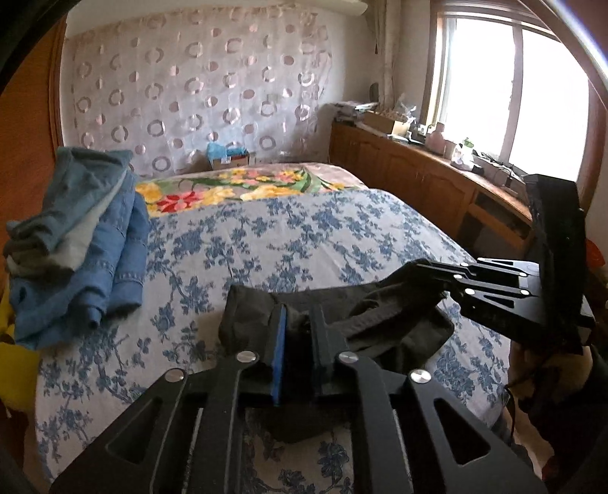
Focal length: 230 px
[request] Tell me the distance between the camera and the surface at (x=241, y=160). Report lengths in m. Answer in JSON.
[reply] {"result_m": 1.67}
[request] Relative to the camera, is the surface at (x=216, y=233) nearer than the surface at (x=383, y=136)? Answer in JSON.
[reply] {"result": true}
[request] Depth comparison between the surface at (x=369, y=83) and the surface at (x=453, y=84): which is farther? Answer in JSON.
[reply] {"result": "surface at (x=369, y=83)"}
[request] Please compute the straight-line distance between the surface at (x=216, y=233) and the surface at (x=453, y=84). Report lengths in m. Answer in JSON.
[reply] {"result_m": 2.13}
